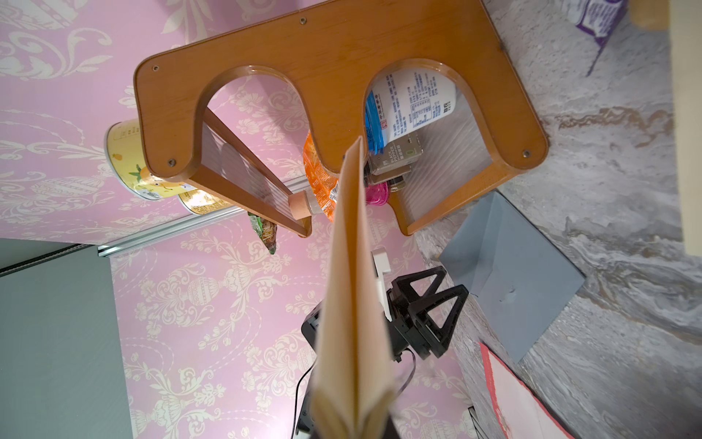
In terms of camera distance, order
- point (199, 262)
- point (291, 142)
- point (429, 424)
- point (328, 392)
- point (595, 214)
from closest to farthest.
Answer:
point (328, 392) < point (595, 214) < point (291, 142) < point (429, 424) < point (199, 262)

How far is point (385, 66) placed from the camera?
0.207m

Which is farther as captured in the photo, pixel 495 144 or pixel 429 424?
pixel 429 424

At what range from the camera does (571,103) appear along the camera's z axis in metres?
0.168

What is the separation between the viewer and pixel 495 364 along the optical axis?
1.352 ft

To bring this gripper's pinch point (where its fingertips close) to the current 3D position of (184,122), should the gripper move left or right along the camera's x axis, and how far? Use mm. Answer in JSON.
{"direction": "left", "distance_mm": 140}

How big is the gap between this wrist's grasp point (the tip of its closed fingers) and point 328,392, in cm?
3.0

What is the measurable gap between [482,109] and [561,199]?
9.2cm

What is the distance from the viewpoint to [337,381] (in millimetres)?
71

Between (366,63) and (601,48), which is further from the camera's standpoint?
(366,63)

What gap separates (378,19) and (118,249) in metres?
0.988

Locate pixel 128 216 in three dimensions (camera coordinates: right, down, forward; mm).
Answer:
(-605, 4, 666)

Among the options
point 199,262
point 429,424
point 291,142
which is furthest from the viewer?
point 199,262

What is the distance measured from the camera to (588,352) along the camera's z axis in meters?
0.215

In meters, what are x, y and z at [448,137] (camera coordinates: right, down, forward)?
(0.126, -0.094, 0.319)

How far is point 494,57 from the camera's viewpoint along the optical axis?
20.6cm

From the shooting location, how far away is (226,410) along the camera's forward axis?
2.350ft

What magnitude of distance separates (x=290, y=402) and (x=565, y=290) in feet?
2.495

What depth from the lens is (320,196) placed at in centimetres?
43.5

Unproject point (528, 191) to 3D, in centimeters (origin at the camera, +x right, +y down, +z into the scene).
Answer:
(16.6, -2.0, 22.9)

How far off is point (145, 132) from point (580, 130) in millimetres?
329

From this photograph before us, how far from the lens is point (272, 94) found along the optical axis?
42.0 cm

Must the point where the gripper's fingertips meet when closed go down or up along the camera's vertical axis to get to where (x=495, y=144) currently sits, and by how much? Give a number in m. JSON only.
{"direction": "up", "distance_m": 0.103}

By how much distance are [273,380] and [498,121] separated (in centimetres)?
82.0

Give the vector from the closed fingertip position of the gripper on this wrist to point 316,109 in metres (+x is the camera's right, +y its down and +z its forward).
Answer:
(-0.029, -0.132, 0.107)

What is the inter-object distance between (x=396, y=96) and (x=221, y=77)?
16.2 centimetres
